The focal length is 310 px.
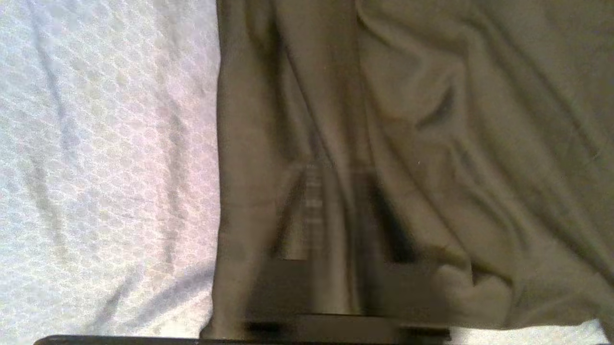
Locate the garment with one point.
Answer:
(455,143)

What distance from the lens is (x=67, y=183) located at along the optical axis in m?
0.172

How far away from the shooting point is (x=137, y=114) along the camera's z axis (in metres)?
0.170

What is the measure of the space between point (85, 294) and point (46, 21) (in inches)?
6.27

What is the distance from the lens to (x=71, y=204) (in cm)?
17.5

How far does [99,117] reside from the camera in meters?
0.166

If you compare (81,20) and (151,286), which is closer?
(81,20)

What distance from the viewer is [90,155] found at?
17.0 cm

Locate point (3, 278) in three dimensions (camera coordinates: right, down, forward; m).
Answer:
(-0.178, 0.059, 0.180)

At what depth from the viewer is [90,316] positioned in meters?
0.204

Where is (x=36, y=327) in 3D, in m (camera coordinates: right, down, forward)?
(-0.176, 0.097, 0.200)

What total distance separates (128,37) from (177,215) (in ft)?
0.335

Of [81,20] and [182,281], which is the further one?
[182,281]

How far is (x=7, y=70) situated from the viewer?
0.152 m

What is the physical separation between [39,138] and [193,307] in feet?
0.455

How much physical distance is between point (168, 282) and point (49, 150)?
0.104 meters

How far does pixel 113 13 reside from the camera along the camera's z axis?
0.507 feet
